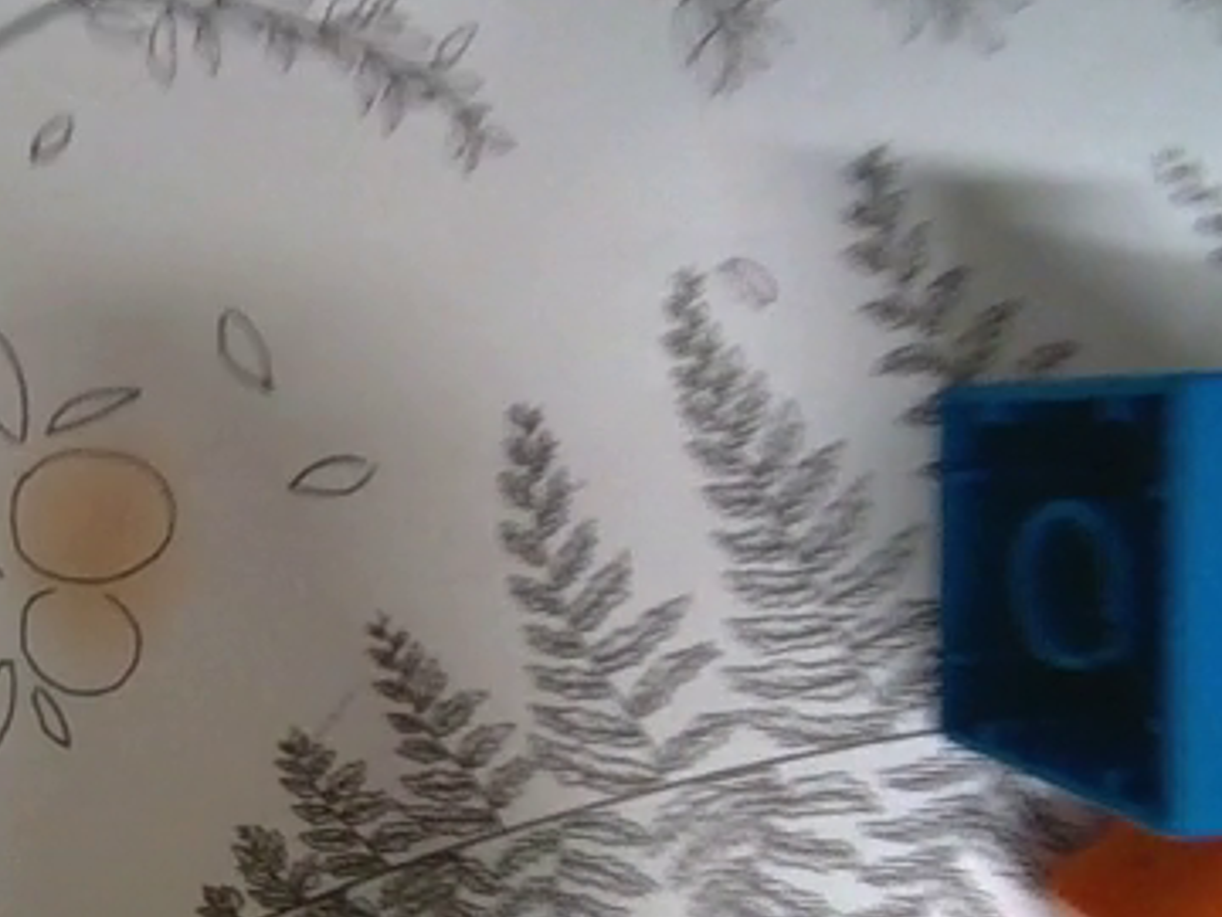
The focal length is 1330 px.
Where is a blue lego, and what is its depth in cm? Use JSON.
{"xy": [1193, 565], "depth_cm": 8.7}
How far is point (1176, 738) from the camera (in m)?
0.088
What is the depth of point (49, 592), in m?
0.106
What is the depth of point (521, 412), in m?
0.111
